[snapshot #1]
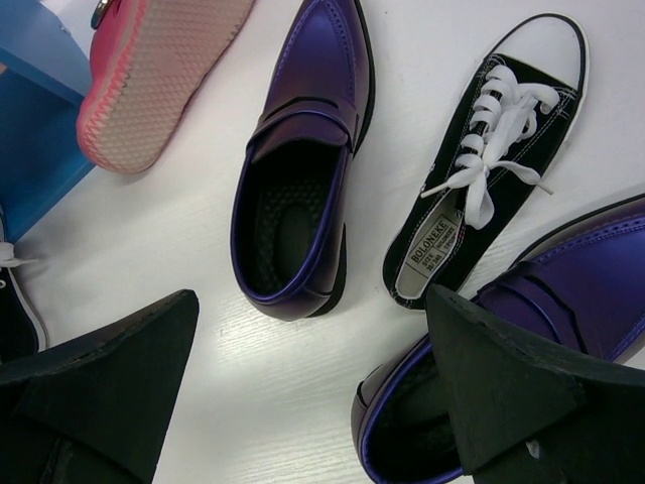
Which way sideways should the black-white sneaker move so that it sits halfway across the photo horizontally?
Left
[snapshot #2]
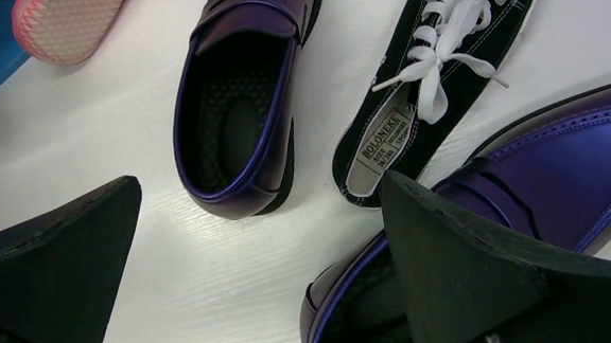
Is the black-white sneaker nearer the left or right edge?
Right
